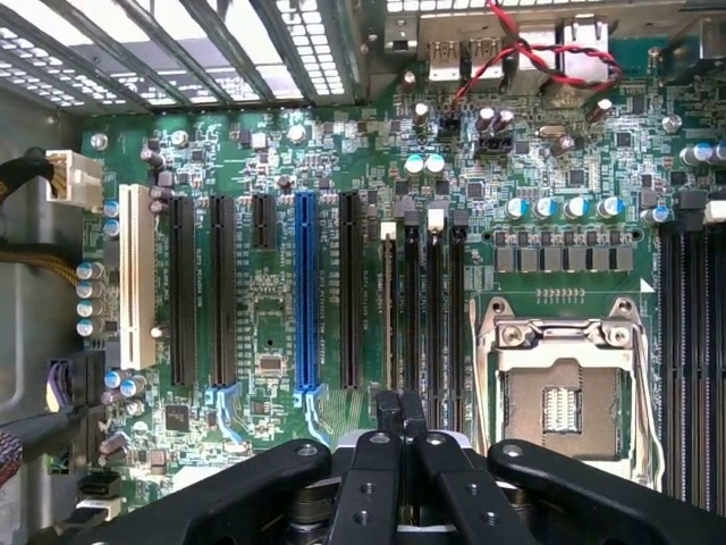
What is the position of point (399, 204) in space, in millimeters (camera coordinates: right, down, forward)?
(17, -33, 203)

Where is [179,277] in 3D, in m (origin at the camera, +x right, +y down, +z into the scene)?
(-0.086, 0.000, 0.210)

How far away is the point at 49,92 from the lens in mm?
192

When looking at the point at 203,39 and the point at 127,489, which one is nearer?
the point at 203,39

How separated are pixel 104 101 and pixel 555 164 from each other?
0.208 metres

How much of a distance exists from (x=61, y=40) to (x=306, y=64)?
84 mm

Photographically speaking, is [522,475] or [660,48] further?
[660,48]

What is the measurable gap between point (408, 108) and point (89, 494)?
0.240 metres

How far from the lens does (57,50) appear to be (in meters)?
0.159

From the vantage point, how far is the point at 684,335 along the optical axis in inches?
7.74

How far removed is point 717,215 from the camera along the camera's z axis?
0.179 meters

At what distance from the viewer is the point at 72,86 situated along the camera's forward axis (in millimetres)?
188

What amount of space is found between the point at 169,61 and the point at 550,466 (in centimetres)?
18.4

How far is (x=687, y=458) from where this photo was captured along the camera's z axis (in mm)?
195

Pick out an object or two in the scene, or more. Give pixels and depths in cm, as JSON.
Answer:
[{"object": "bare CPU socket", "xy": [564, 397], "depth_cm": 20.0}]

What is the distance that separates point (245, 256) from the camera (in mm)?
215

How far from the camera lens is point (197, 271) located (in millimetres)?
216

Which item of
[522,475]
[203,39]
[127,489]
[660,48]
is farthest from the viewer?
[127,489]
